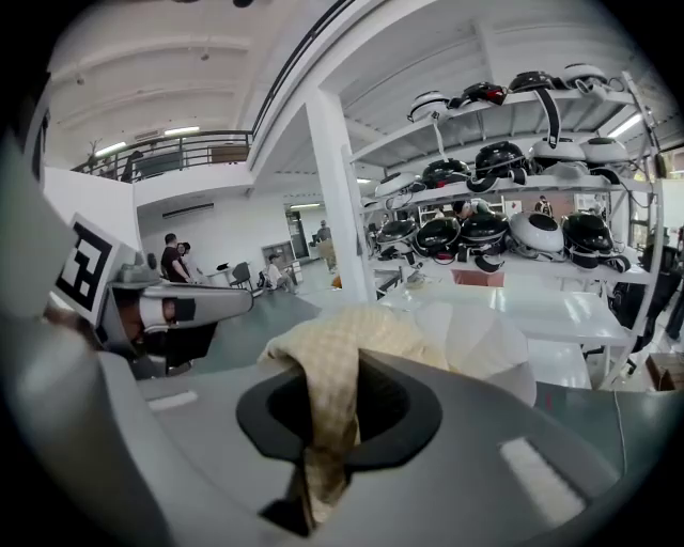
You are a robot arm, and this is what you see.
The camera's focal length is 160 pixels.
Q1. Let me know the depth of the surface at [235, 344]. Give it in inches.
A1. 62.9 in

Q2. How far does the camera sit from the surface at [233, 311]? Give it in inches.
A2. 5.4 in

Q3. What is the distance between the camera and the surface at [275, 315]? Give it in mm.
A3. 2247 mm

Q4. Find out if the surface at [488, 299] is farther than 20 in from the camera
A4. yes

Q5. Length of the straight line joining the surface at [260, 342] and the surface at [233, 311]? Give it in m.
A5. 1.852 m

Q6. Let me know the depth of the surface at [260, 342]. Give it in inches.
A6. 63.1 in

